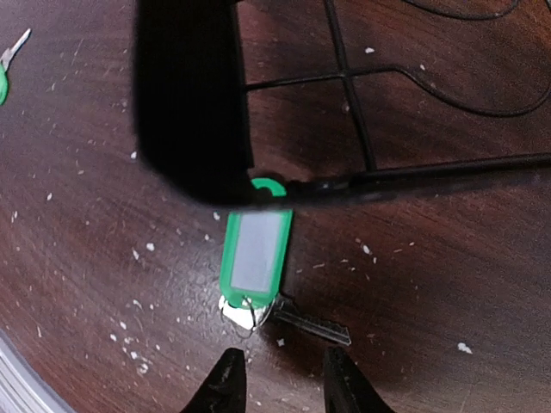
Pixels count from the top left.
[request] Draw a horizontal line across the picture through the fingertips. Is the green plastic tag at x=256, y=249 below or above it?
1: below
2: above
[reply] 2
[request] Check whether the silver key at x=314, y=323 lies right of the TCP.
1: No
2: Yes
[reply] 2
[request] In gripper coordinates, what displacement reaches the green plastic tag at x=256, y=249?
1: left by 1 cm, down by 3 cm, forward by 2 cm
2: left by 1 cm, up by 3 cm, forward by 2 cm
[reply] 2
